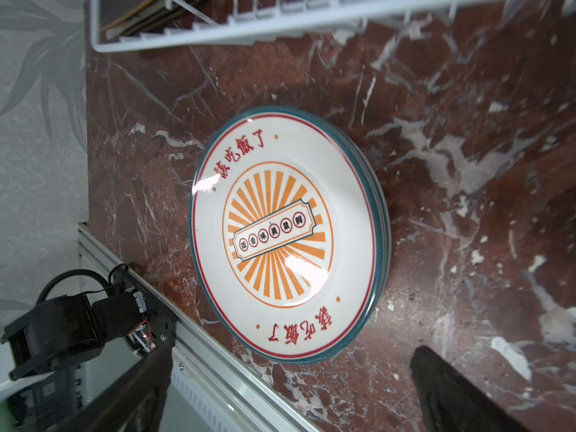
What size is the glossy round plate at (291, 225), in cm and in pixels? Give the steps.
Real span ≈ 19.4 cm
Edge pixels: (290, 108), (290, 362)
Span in pixels = 362 - 108 = 254 px
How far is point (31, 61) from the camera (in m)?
0.465
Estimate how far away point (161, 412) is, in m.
0.087
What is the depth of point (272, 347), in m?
0.218
